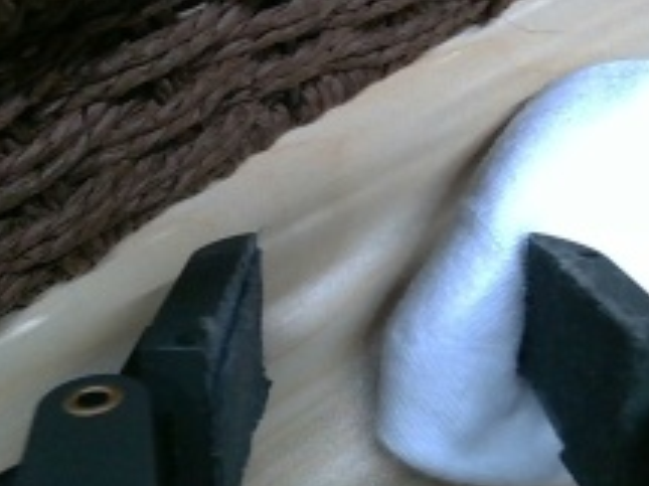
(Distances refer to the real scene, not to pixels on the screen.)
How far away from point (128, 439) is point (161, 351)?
11 mm

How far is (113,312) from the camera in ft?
0.374

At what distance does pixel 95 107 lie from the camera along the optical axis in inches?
3.77

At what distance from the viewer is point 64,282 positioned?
11.5 centimetres

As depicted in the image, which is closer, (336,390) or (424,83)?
(336,390)

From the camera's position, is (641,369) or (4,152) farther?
(4,152)

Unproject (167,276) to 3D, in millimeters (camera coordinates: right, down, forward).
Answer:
(-28, 6, 117)

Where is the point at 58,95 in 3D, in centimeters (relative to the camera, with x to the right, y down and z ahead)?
(-3.7, -2.1, 9.2)

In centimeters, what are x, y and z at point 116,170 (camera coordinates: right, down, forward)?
(-3.3, -1.1, 10.4)

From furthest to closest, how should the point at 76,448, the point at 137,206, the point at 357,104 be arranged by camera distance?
the point at 357,104 → the point at 137,206 → the point at 76,448

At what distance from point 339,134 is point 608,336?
72 mm

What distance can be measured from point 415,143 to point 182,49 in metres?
0.052

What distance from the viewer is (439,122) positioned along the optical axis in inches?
5.25

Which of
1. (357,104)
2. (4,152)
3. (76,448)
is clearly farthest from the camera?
(357,104)

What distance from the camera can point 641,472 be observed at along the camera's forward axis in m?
0.070

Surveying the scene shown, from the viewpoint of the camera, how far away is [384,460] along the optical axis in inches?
4.04

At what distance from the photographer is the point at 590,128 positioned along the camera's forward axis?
11.3cm

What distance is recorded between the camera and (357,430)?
0.340ft

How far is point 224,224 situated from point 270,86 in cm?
2.7

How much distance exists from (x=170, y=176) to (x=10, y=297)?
3.2 centimetres

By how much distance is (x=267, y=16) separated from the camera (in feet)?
0.340

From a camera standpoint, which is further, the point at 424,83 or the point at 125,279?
the point at 424,83

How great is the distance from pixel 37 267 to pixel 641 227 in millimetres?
98
